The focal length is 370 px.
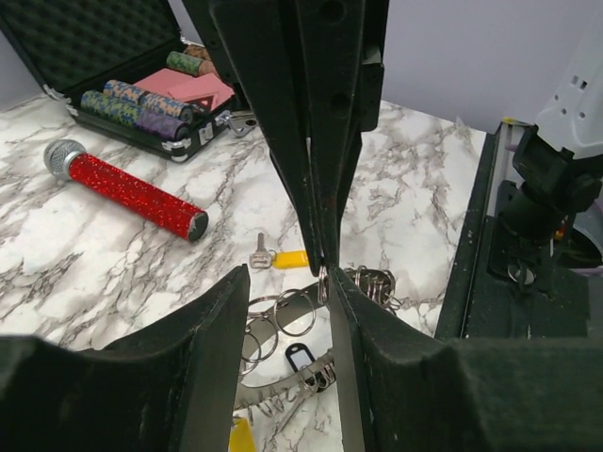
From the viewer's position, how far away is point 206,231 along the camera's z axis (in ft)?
1.45

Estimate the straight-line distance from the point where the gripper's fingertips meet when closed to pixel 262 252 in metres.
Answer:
0.28

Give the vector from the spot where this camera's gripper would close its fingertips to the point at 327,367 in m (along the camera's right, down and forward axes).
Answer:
(0.026, 0.100, 0.168)

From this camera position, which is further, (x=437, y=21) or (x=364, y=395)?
(x=437, y=21)

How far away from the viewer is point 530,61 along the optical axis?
61.8cm

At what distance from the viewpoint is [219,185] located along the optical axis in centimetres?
50.1

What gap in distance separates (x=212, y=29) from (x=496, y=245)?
0.44 metres

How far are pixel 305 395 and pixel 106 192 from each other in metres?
0.33

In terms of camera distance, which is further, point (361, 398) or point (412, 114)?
point (412, 114)

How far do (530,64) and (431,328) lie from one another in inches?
20.42

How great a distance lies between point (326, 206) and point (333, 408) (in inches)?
8.97

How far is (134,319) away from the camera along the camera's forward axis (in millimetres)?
356

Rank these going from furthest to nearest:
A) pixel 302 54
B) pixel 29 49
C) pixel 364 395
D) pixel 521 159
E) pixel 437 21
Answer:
1. pixel 437 21
2. pixel 29 49
3. pixel 521 159
4. pixel 302 54
5. pixel 364 395

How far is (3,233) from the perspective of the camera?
411 mm

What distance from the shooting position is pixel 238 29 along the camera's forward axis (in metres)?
0.12

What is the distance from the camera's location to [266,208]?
478 mm

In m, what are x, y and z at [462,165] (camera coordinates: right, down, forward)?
(0.253, -0.104, 0.588)

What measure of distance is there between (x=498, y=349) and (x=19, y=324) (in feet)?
1.40

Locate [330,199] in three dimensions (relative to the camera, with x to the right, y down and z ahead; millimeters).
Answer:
(11, -13, 158)

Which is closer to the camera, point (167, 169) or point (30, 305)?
point (30, 305)

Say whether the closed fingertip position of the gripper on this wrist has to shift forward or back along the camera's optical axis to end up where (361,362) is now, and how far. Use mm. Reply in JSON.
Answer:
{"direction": "back", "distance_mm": 80}

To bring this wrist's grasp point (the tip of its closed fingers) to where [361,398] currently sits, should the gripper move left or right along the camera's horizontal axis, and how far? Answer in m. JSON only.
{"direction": "right", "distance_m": 0.017}

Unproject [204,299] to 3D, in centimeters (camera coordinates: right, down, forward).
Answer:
(-2.9, 2.0, 10.6)

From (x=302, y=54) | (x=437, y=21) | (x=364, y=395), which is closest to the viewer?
(x=364, y=395)

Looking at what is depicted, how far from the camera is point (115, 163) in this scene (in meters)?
0.51

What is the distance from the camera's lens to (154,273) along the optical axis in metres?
0.39

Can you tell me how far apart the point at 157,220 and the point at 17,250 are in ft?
0.49
